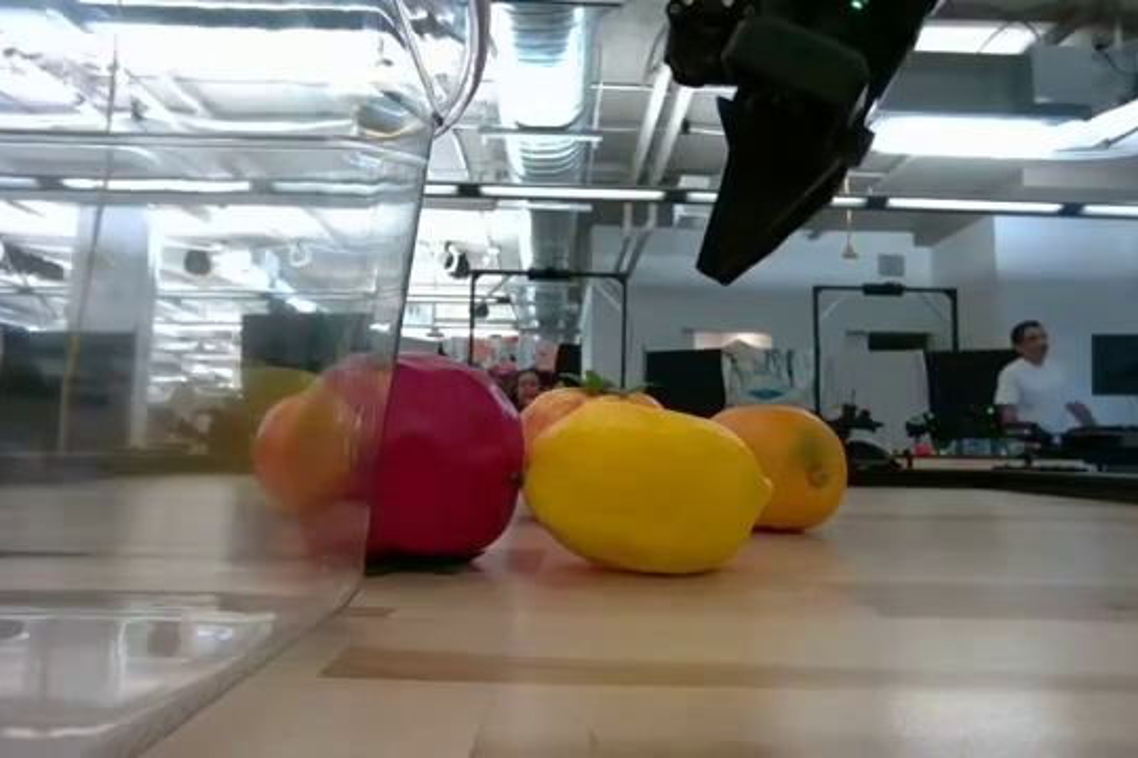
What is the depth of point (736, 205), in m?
0.321
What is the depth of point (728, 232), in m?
0.327
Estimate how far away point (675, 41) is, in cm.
34.3
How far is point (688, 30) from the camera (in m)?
0.332
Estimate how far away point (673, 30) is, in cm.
34.3
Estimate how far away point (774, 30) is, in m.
0.263
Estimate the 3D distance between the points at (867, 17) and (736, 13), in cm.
5.8
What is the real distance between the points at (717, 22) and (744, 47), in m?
0.063
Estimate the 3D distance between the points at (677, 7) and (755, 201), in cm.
9.9
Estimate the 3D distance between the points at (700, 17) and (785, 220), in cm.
11.9
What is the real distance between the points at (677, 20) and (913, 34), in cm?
10.7
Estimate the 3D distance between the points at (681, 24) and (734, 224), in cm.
10.6
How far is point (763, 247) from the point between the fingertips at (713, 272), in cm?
4.2
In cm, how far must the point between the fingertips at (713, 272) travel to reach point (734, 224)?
4.7
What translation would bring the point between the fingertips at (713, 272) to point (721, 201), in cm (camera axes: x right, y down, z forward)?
-0.5, -2.7, -4.5
